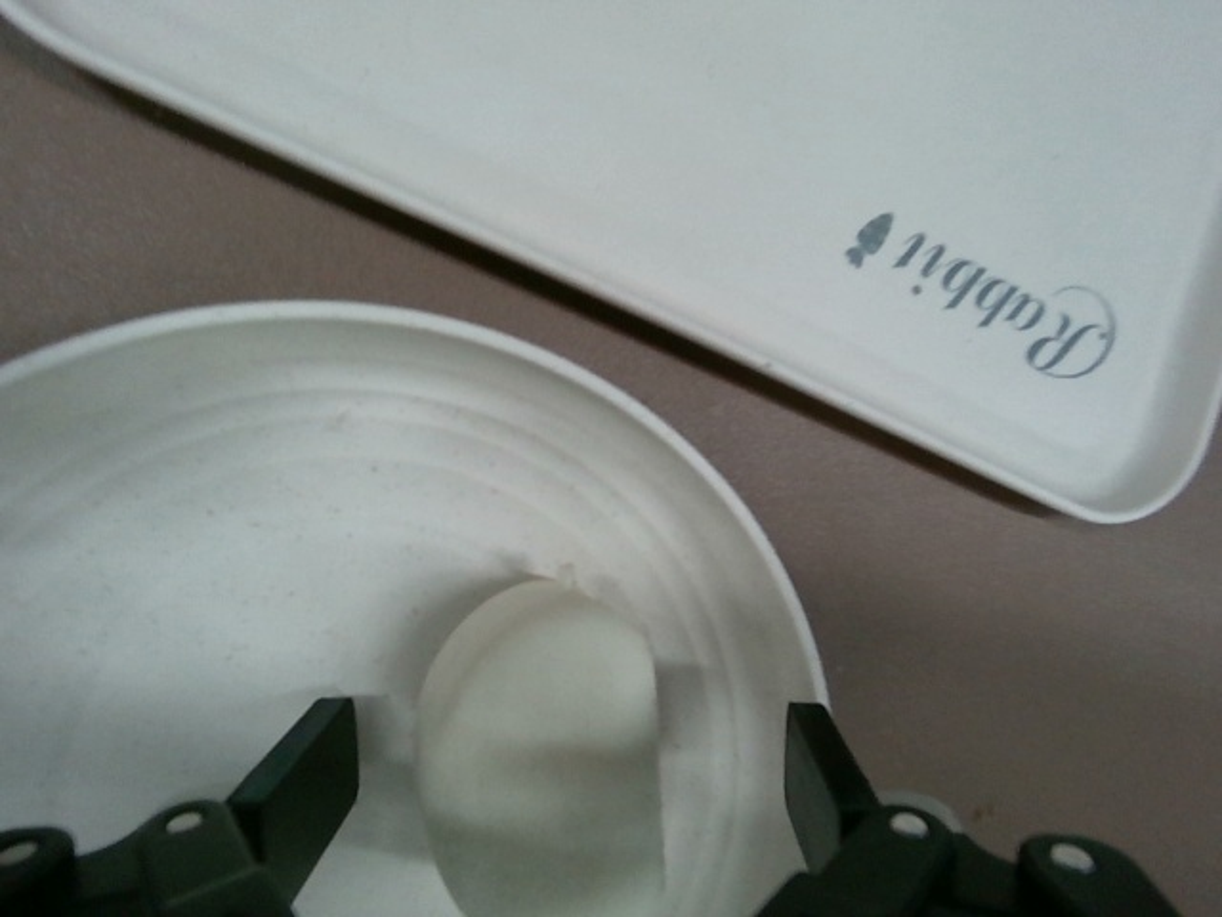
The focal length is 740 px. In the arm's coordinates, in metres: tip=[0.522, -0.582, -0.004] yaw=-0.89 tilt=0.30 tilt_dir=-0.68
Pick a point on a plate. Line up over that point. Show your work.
Plate: pixel (260, 497)
Where the gripper would land: (570, 746)
Gap right in the image ≈ -0.059 m
Gap up in the image ≈ 0.058 m
Image right, in the arm's axes = (cos(yaw), sin(yaw)) = (cos(-0.89), sin(-0.89)) = (0.629, -0.777)
Image up, in the arm's axes = (-sin(yaw), cos(yaw)) = (0.777, 0.629)
Move = gap right · image right + gap up · image up = -0.059 · (0.629, -0.777) + 0.058 · (0.777, 0.629) = (0.008, 0.082) m
New position = tip + move = (0.522, -0.582) + (0.008, 0.082) = (0.530, -0.500) m
Length of the move = √(0.008² + 0.082²) = 0.082 m
Lined up to begin with (within 0.02 m)? 0.082 ≥ 0.02, so no
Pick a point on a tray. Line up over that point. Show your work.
Tray: pixel (936, 211)
Where the gripper would land: (570, 746)
Gap right in the image ≈ 0.093 m
Gap up in the image ≈ 0.121 m
Image right, in the arm's axes = (cos(yaw), sin(yaw)) = (cos(-0.89), sin(-0.89)) = (0.629, -0.777)
Image up, in the arm's axes = (-sin(yaw), cos(yaw)) = (0.777, 0.629)
Move = gap right · image right + gap up · image up = 0.093 · (0.629, -0.777) + 0.121 · (0.777, 0.629) = (0.153, 0.004) m
New position = tip + move = (0.522, -0.582) + (0.153, 0.004) = (0.675, -0.578) m
Length of the move = √(0.153² + 0.004²) = 0.153 m
Lined up to begin with (within 0.02 m)? 0.153 ≥ 0.02, so no
